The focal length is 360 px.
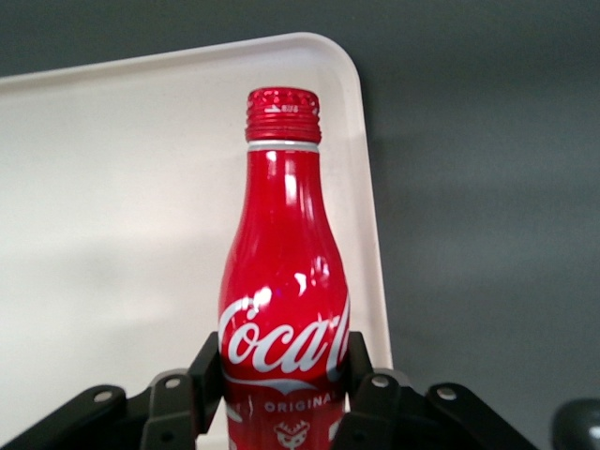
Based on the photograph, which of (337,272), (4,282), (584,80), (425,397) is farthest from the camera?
(4,282)

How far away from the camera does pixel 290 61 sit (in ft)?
0.733

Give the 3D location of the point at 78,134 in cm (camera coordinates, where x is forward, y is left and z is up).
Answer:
(23.1, 14.6, 5.9)

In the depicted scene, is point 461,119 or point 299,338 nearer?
point 299,338

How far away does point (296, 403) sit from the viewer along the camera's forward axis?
121 millimetres

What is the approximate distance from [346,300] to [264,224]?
0.134 feet

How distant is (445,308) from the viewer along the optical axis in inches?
9.50

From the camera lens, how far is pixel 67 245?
0.789 ft

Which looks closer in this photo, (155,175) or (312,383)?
(312,383)

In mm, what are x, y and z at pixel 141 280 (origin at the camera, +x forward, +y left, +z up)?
(242, 110, -37)

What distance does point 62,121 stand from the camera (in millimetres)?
231

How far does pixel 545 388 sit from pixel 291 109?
260 mm

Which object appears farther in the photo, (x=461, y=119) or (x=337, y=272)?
(x=461, y=119)

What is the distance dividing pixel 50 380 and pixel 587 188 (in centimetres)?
38.6

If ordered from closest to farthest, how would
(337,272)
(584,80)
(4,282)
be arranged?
(337,272), (584,80), (4,282)

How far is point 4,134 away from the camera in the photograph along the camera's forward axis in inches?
9.15

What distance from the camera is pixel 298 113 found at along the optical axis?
4.84 inches

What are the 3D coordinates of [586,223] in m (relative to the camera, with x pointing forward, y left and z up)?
(0.233, -0.184, 0.001)

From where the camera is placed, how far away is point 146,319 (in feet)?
0.806

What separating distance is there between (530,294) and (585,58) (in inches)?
5.98

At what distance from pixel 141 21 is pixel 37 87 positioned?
79 mm

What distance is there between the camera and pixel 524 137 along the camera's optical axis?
227 millimetres

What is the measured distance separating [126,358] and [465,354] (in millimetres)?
234
